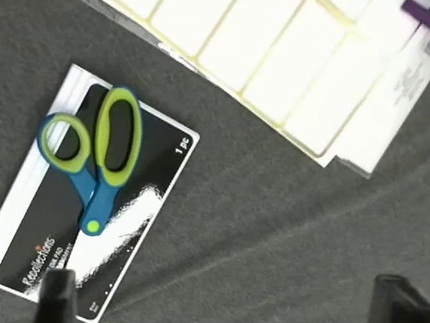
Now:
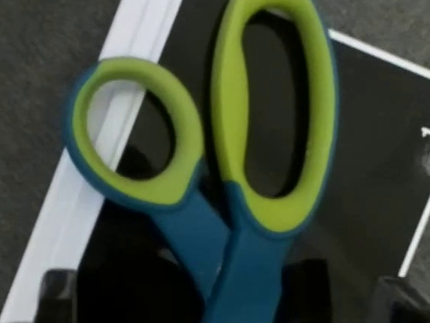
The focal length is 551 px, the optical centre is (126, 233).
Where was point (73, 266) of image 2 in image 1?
[33, 187]
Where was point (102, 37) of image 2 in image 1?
[54, 94]
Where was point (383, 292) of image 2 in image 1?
on the gripper
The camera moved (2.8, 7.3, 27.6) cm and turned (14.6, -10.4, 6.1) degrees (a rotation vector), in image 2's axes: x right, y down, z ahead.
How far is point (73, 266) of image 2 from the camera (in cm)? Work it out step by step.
In image 1: (33, 187)
Lens distortion: small
Without the rotation = (33, 187) rotated by (-14.6, 10.4, -6.1) degrees = (137, 333)
Shift in y = 333 - 266 = 67 px
Pixels from centre = 333 - 233 = 100 px
Depth = (focal length * move down - pixels from centre * move ahead) / shift = (551 * 7.3 - 100 * 27.6) / 67 = (4022.3 - 2760) / 67 = 1262.3 / 67 = 18.8 cm
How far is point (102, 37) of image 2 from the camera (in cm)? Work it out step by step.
In image 1: (54, 94)
Lens distortion: small
Without the rotation = (54, 94) rotated by (-14.6, 10.4, -6.1) degrees = (149, 241)
Shift in y = 241 - 37 = 204 px
Pixels from centre = 241 - 233 = 8 px
Depth = (focal length * move down - pixels from centre * move ahead) / shift = (551 * 7.3 - 8 * 27.6) / 204 = (4022.3 - 220.8) / 204 = 3801.5 / 204 = 18.6 cm
